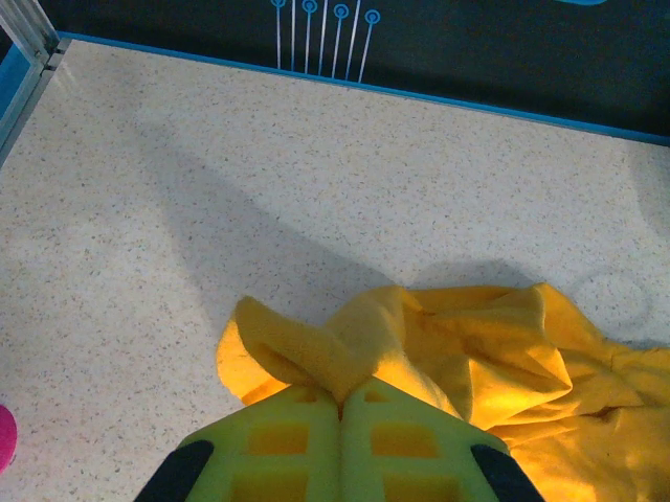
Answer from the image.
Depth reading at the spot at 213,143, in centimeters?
47.9 cm.

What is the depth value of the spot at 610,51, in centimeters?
47.1 cm.

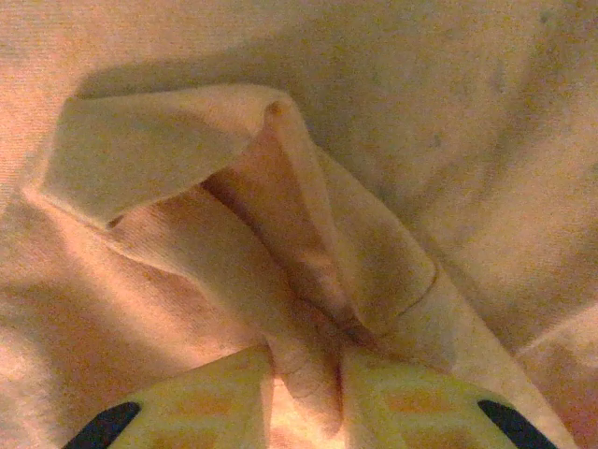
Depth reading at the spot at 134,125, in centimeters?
7.4 cm.

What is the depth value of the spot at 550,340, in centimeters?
9.8 cm.

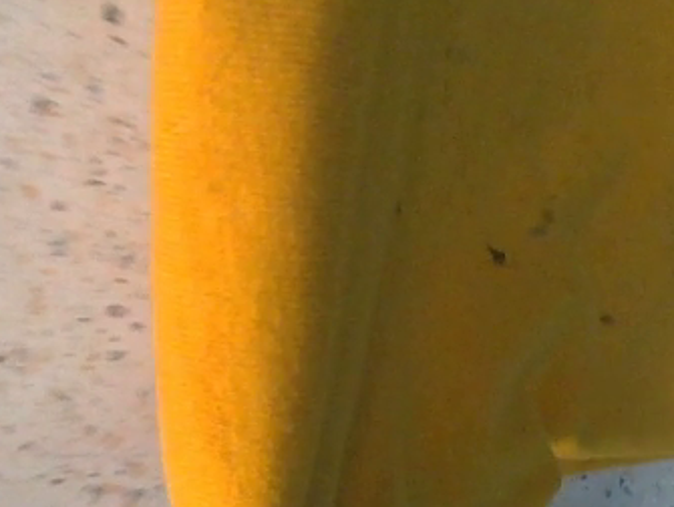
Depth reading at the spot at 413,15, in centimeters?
16.7 cm.

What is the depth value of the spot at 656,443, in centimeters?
21.1 cm.

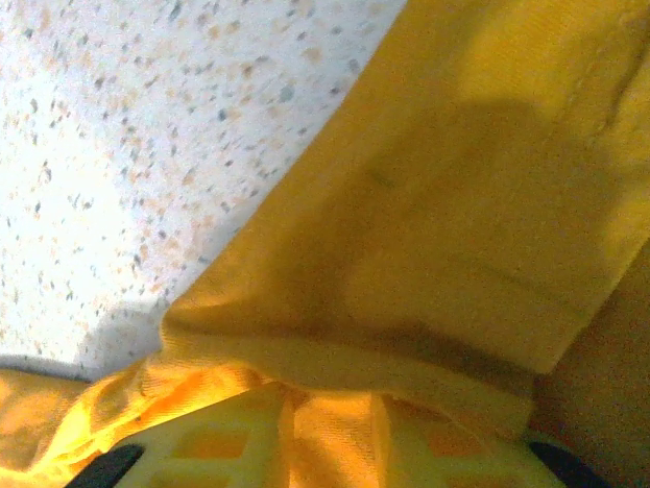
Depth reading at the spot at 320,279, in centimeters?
8.8 cm.

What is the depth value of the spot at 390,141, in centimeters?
7.7 cm.

